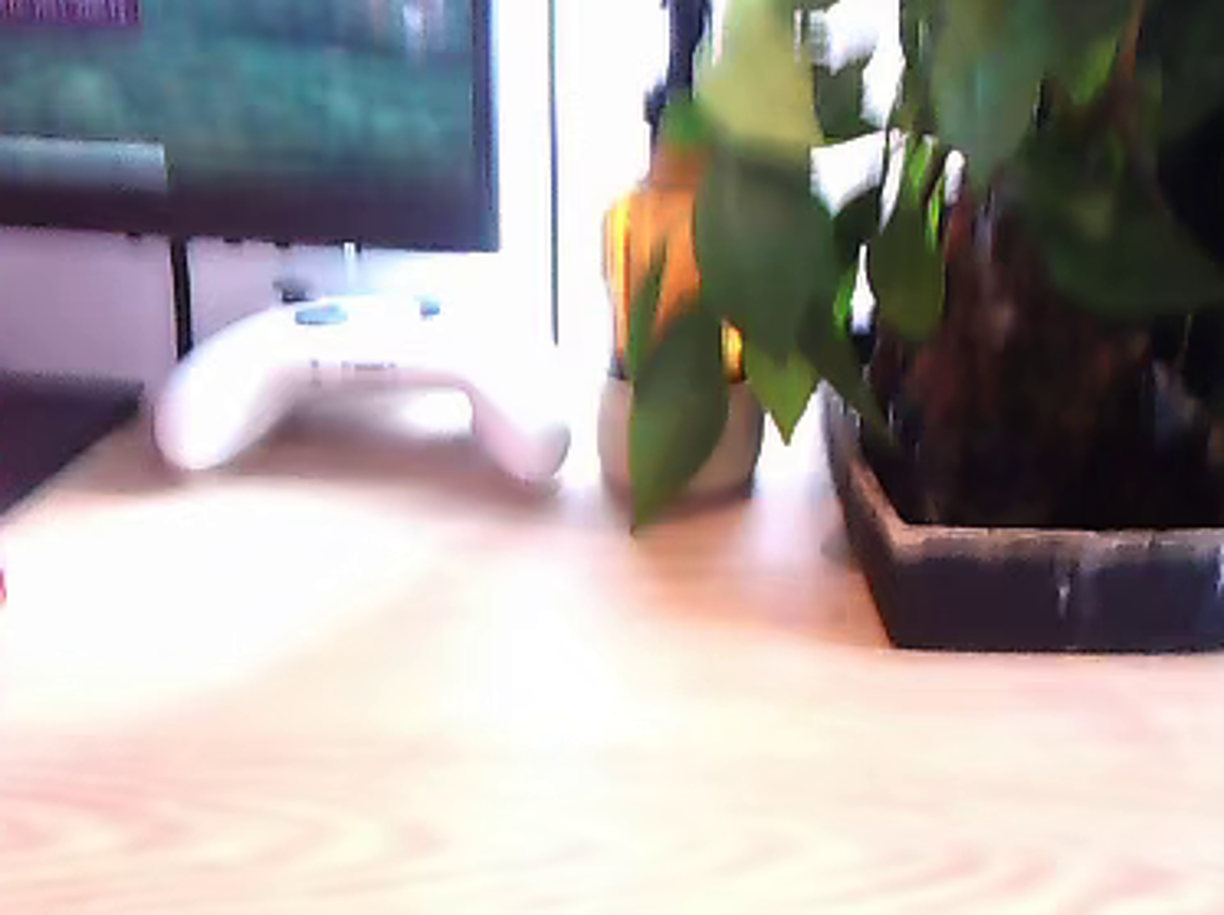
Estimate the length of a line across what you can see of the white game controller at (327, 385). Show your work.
True size ≈ 14.9 cm
Edge pixels: (169, 380), (566, 395)
Apparent size = √((566 - 169)² + (395 - 380)²) = 397 px
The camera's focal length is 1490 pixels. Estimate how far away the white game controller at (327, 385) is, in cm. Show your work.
Depth = focal length × true size / apparent size = 1490 × 14.9 / 397 = 55.9 cm
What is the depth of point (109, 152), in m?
0.433
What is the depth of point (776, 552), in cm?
51.6
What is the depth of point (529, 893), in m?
0.351
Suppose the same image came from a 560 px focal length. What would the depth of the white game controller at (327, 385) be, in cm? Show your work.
Depth = focal length × true size / apparent size = 560 × 14.9 / 397 = 21.0 cm
